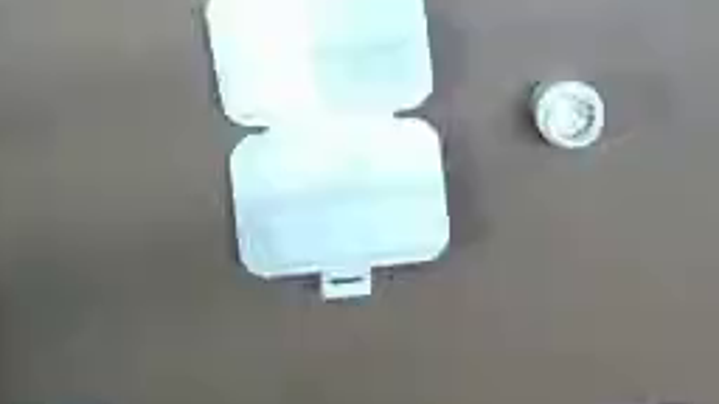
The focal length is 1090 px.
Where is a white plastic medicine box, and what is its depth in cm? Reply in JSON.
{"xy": [338, 180], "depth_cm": 56.9}
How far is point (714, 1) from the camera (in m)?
0.567
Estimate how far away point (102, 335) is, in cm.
59.7
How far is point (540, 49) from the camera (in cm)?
57.2
